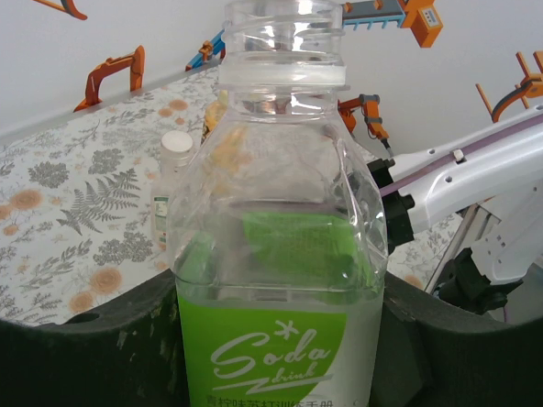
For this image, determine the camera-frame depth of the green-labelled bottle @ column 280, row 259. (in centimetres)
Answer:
8.0
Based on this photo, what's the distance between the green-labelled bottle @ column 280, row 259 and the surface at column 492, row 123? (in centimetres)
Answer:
80.6
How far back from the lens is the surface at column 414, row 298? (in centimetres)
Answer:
9.0
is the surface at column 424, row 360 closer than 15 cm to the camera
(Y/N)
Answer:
Y
